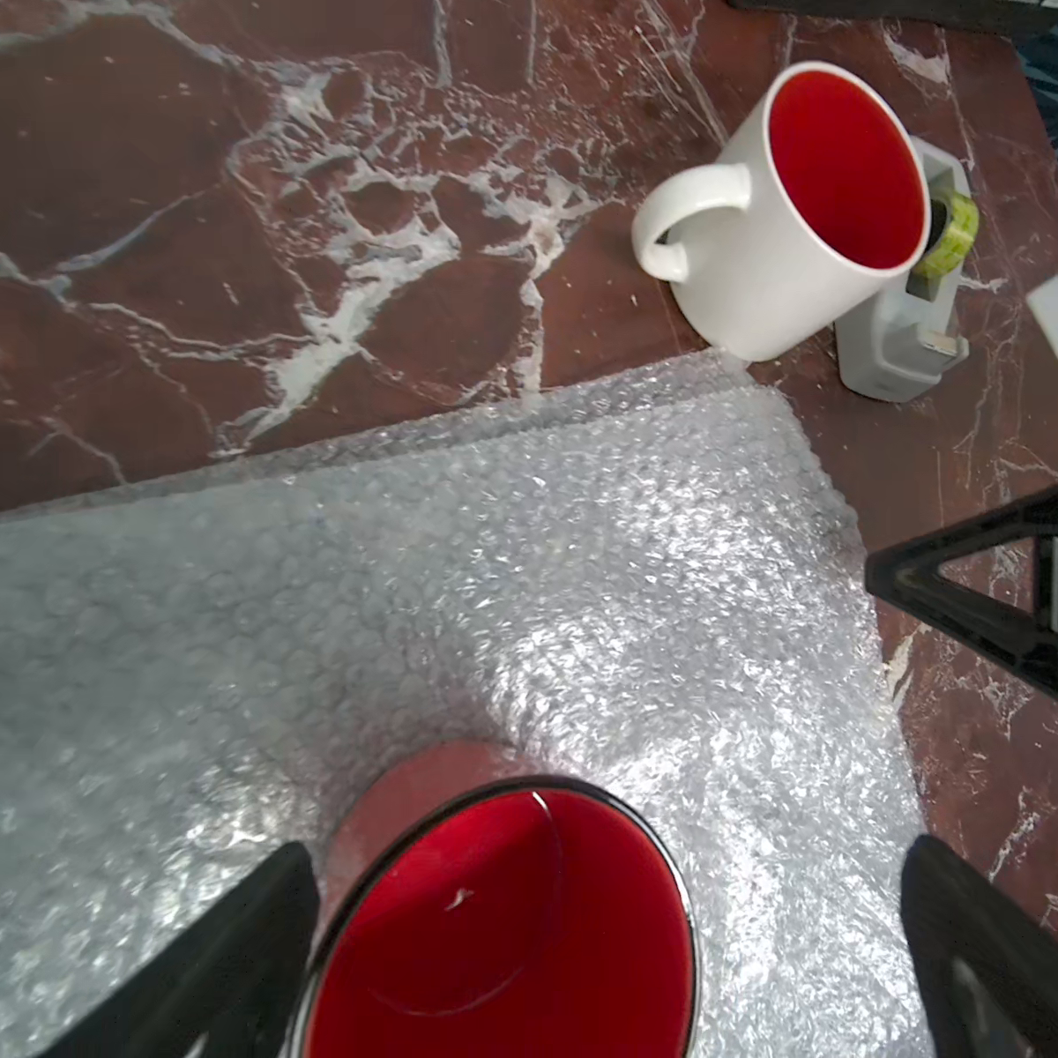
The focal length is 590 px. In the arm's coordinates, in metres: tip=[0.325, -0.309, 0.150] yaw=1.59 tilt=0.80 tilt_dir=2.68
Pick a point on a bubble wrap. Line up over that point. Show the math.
Bubble wrap: pixel (77, 699)
Where the gripper would land: (451, 758)
Gap right in the image ≈ -0.108 m
Gap up in the image ≈ 0.020 m
Image right, in the arm's axes = (cos(yaw), sin(yaw)) = (cos(1.59), sin(1.59)) = (-0.019, 1.000)
Image up, in the arm's axes = (-sin(yaw), cos(yaw)) = (-1.000, -0.019)
Move = gap right · image right + gap up · image up = -0.108 · (-0.019, 1.000) + 0.020 · (-1.000, -0.019) = (-0.018, -0.108) m
Goal = tip + move = (0.325, -0.309) + (-0.018, -0.108) = (0.307, -0.417) m
Length of the move = √((-0.018)² + (-0.108)²) = 0.109 m
Lined up before the move (within 0.02 m)? 0.109 ≥ 0.02, so no
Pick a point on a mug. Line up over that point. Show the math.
Mug: pixel (794, 226)
Where the gripper would land: (451, 758)
Gap right in the image ≈ 0.097 m
Gap up in the image ≈ 0.175 m
Image right, in the arm's axes = (cos(yaw), sin(yaw)) = (cos(1.59), sin(1.59)) = (-0.019, 1.000)
Image up, in the arm's axes = (-sin(yaw), cos(yaw)) = (-1.000, -0.019)
Move = gap right · image right + gap up · image up = 0.097 · (-0.019, 1.000) + 0.175 · (-1.000, -0.019) = (-0.177, 0.094) m
Goal = tip + move = (0.325, -0.309) + (-0.177, 0.094) = (0.148, -0.215) m
Length of the move = √((-0.177)² + 0.094²) = 0.200 m
Lined up before the move (within 0.02 m)? 0.200 ≥ 0.02, so no
